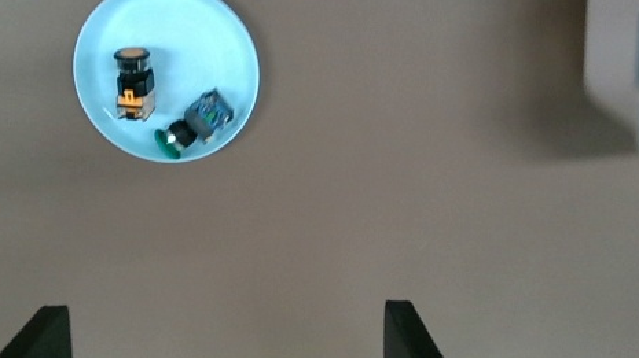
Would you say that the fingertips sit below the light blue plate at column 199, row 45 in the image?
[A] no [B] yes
B
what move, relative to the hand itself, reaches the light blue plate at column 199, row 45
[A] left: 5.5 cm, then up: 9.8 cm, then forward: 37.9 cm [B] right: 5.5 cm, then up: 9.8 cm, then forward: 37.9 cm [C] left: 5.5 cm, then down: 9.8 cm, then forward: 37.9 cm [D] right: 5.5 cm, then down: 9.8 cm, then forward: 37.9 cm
A
